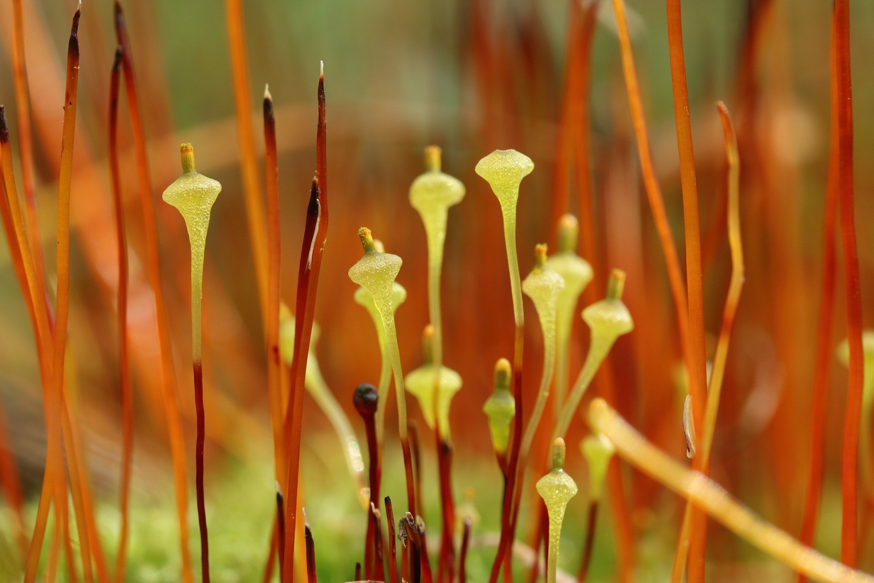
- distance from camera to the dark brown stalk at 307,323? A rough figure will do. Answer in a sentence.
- I'd estimate 3 centimeters.
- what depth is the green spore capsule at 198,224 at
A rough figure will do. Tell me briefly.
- Close to 3 centimeters.
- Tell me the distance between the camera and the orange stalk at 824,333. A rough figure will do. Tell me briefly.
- Somewhere near 4 centimeters.
